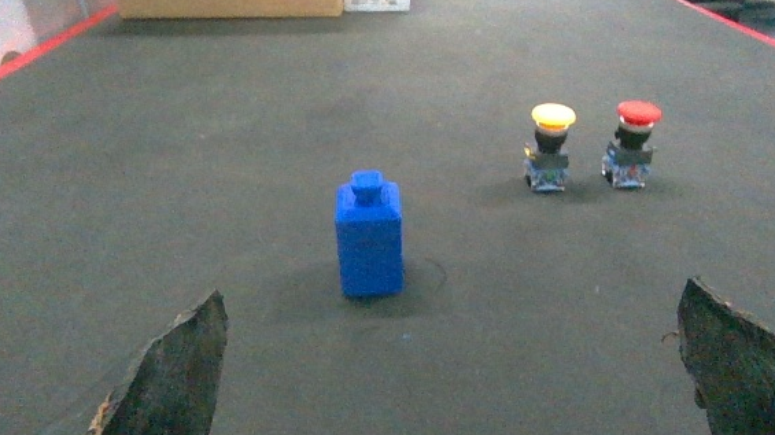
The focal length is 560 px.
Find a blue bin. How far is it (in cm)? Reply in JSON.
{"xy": [368, 202], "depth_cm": 39.0}
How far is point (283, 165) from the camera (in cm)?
59.7
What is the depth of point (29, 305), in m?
0.414
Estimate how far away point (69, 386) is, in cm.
35.0
